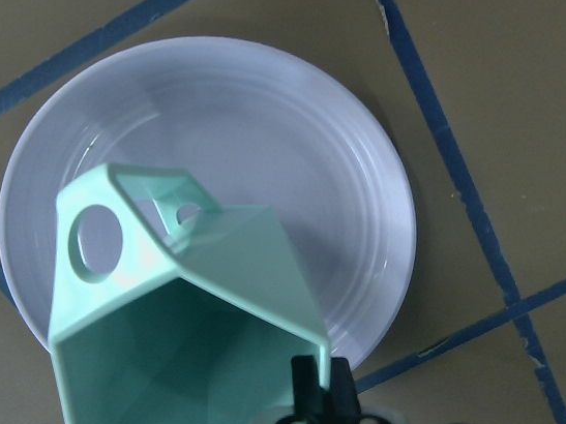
Pixel [113, 188] is how far from the camera?
[A] 41 centimeters
[B] 16 centimeters
[C] 67 centimeters
[D] 25 centimeters
Answer: [B]
I want to know how far pixel [32, 177] is from pixel [429, 367].
[A] 54 centimeters
[B] 36 centimeters
[C] 17 centimeters
[D] 25 centimeters
Answer: [D]
If I'm looking through this camera, how far away is pixel [429, 367]?
[A] 52 centimeters
[B] 29 centimeters
Answer: [B]
Give the depth of pixel [417, 149] relative to the camera.
[A] 17 centimeters
[B] 25 centimeters
[C] 37 centimeters
Answer: [B]
Check whether the distance from the camera to pixel [268, 151] exceeds 20 centimeters.
[A] Yes
[B] No
Answer: [A]
Say the depth of pixel [32, 177].
[A] 15 centimeters
[B] 22 centimeters
Answer: [B]
Any idea how far pixel [113, 188] is from pixel [389, 255]?
[A] 67 centimeters
[B] 142 centimeters
[C] 15 centimeters
[D] 31 centimeters
Answer: [C]
I'd like the distance from the camera to pixel [465, 122].
[A] 49 centimeters
[B] 25 centimeters
Answer: [B]
